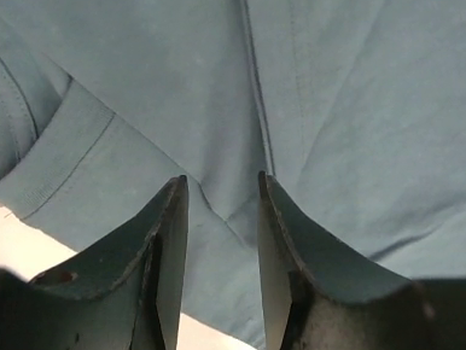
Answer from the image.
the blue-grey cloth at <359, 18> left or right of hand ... Right.
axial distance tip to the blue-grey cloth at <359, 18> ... 8.2 centimeters.
